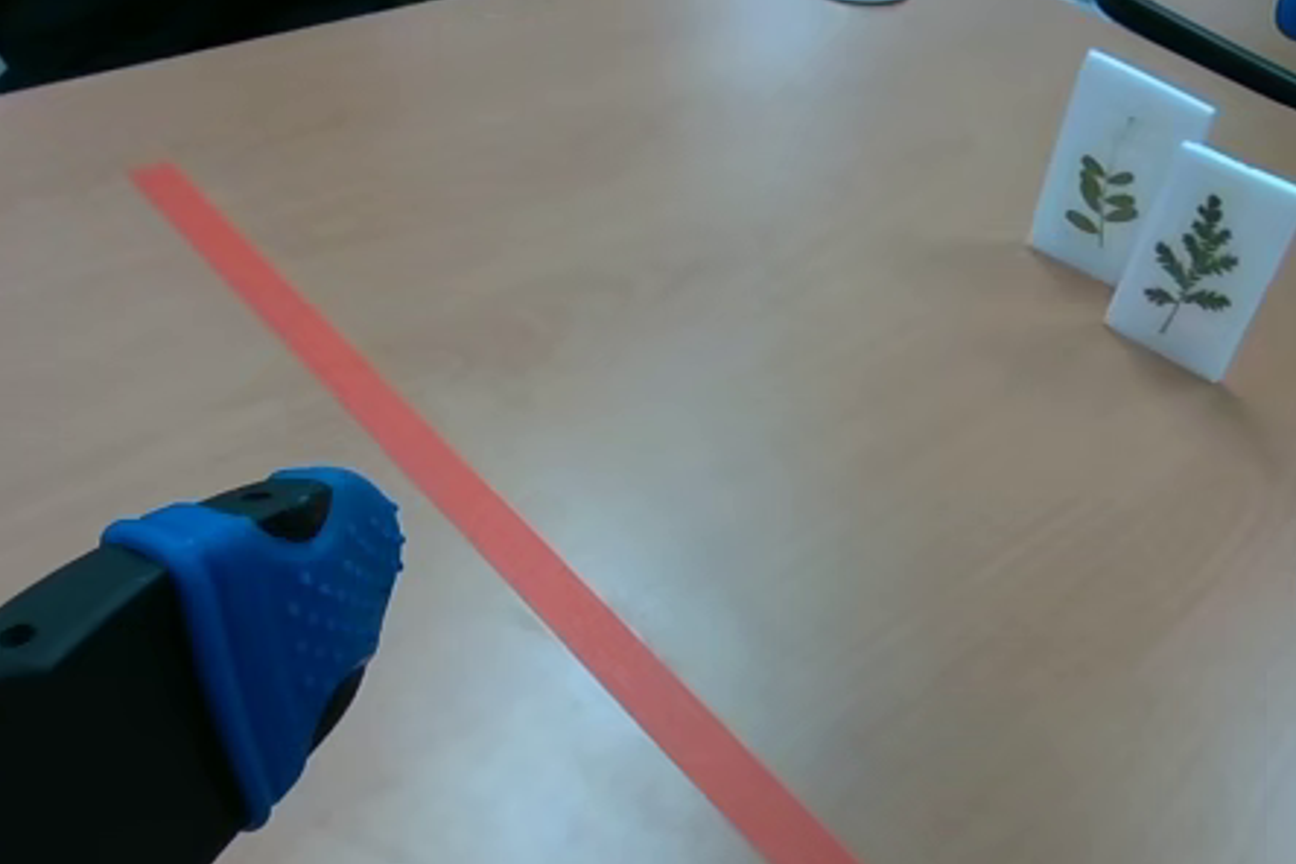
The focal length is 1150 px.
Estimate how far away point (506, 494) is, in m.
0.386
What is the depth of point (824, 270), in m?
0.501
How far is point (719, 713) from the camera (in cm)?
33.7
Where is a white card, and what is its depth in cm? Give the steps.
Location: (1125, 121)
Edges: (1063, 262), (1154, 79)
Size in pixels = sqrt((1154 - 1063)**2 + (262 - 79)**2) = 204 px
True size ~ 9.1 cm
Distance from the camera = focal length * true size / size in pixels = 1150 * 9.1 / 204 = 51.3 cm
